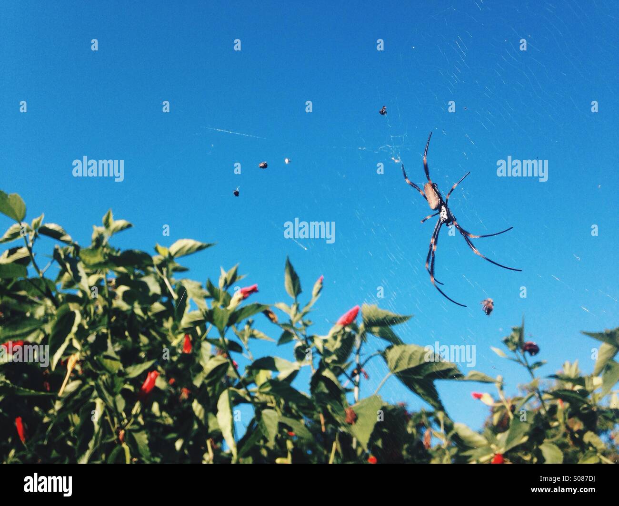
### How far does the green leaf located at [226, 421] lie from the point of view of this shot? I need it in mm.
approx. 600mm

